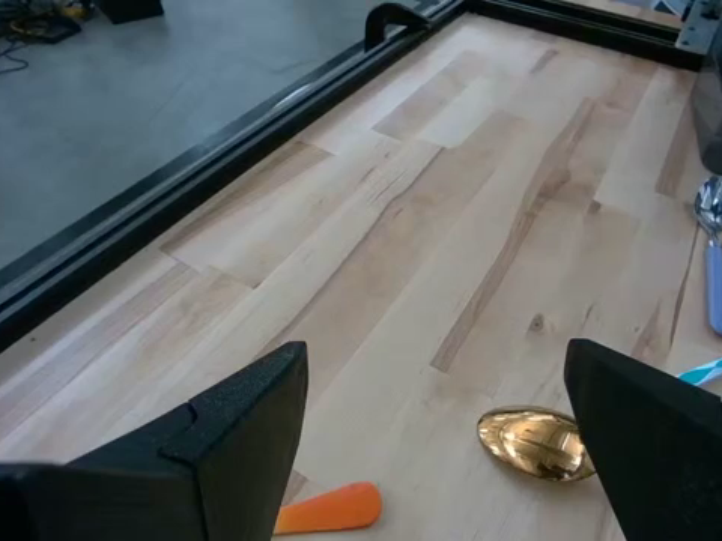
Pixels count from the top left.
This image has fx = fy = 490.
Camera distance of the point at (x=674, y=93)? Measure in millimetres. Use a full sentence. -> The distance between the lens and the point at (x=674, y=93) is 541 millimeters.
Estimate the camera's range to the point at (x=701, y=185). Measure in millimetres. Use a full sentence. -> The distance from the camera to the point at (x=701, y=185) is 426 millimeters.
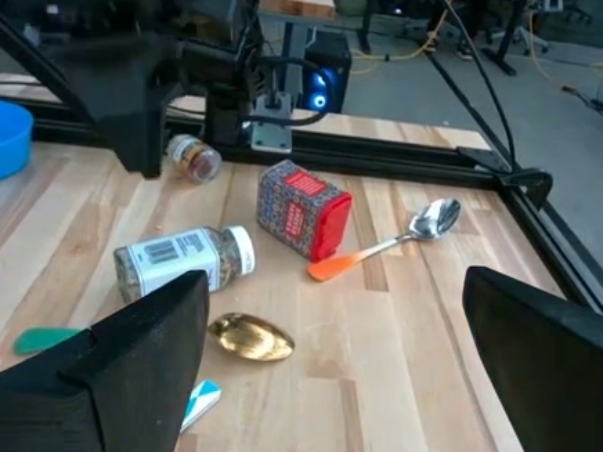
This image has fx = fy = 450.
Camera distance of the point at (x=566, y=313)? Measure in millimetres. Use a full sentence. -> The distance between the lens and the point at (x=566, y=313) is 79 millimeters.
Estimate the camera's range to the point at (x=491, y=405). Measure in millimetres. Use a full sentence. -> The distance from the camera to the point at (x=491, y=405) is 339 millimeters.
